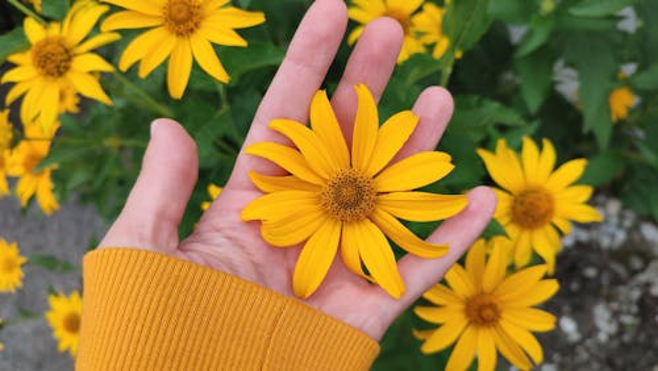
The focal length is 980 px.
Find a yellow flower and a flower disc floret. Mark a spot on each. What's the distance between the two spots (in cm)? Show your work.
Yellow flower: at (348, 194), depth: about 38.0 cm
Flower disc floret: at (349, 196), depth: about 38.0 cm
Gap in the image plane: about 0.1 cm
Depth gap = 38.0 - 38.0 = 0.0 cm
Distance = sqrt(gap in the image plane^2 + depth gap^2) = sqrt(0.1^2 + 0.0^2) = 0.1 cm
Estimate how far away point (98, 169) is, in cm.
48.0
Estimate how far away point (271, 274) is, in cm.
38.6
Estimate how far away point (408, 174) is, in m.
0.379
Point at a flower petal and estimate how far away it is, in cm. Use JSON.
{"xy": [421, 205], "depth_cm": 37.8}
